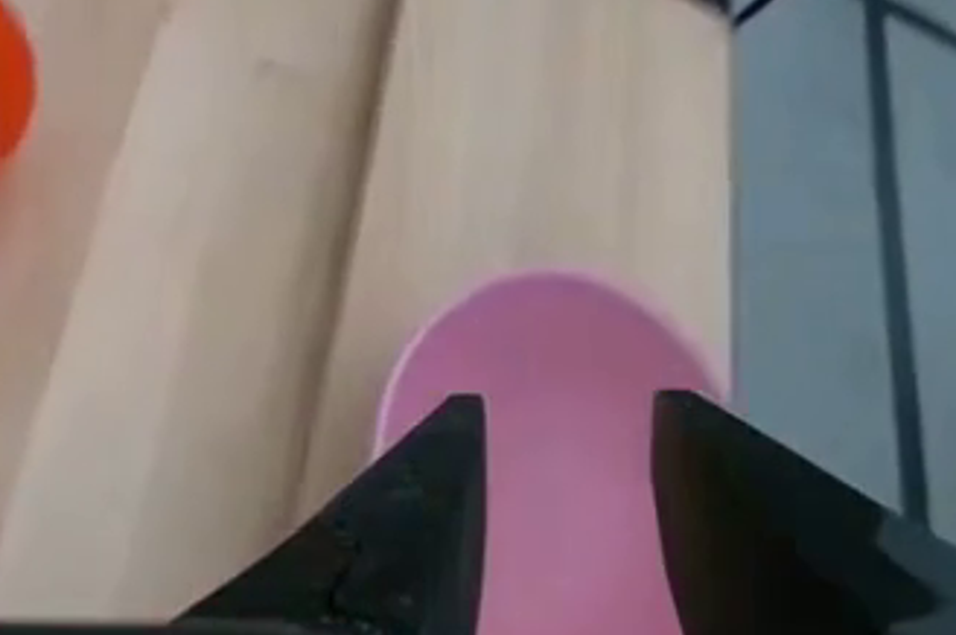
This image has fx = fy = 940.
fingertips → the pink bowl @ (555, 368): 0.26 m
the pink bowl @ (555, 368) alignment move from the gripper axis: 0.02 m right, 0.11 m down
